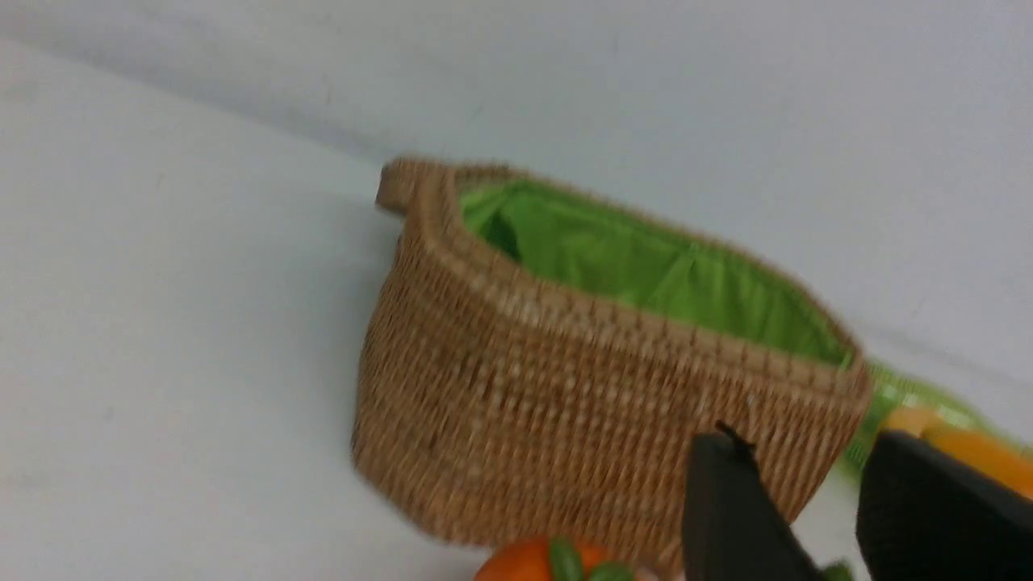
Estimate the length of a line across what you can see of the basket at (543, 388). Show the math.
Actual size ≈ 26.1 cm
Opposite edges: (366, 339), (867, 406)
Size in pixels = √((867 - 366)² + (406 - 339)²) = 505 px
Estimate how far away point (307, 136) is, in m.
0.745
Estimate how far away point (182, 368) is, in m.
0.381
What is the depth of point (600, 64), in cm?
71.8
